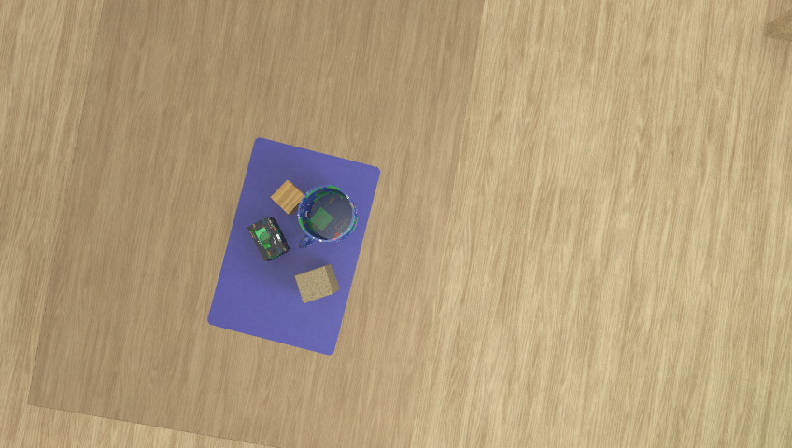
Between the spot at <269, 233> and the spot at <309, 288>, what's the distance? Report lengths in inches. 5 in.
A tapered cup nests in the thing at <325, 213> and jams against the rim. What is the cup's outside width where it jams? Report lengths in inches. 3 in.
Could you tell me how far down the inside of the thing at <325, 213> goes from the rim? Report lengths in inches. 4 in.
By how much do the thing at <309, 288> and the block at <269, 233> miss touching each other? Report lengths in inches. 2 in.
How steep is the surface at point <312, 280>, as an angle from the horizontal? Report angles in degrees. 0 deg.
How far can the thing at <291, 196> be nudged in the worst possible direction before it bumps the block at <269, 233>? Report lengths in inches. 1 in.
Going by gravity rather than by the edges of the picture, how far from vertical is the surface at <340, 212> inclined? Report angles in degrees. 90 deg.
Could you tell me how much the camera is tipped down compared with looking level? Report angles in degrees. 88 deg.
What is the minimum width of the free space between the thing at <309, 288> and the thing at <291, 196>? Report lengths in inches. 4 in.
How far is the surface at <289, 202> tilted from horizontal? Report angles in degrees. 0 deg.
